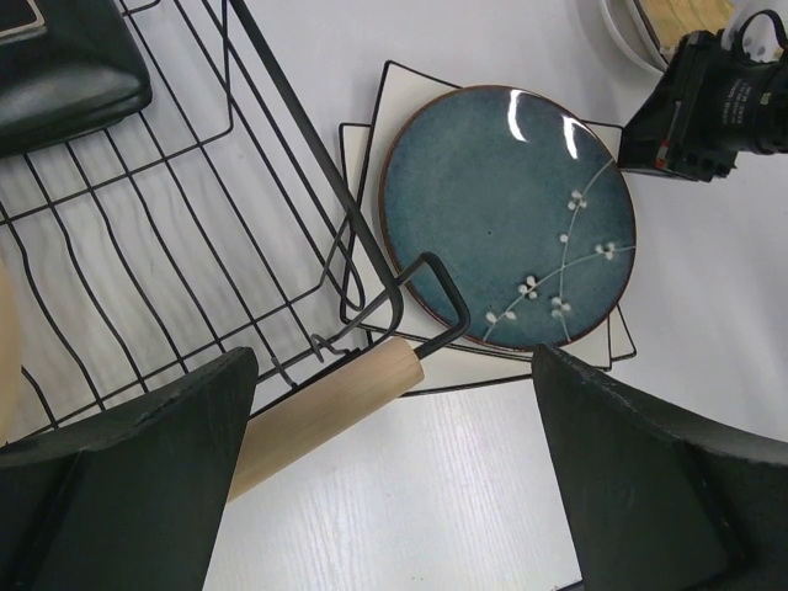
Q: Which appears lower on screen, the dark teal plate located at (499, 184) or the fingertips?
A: the fingertips
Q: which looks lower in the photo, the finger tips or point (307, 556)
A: point (307, 556)
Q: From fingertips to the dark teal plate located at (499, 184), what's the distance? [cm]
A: roughly 27.5 cm
